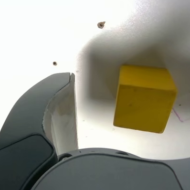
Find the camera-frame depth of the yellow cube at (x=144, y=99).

13.9 cm

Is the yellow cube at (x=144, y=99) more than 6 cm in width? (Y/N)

N

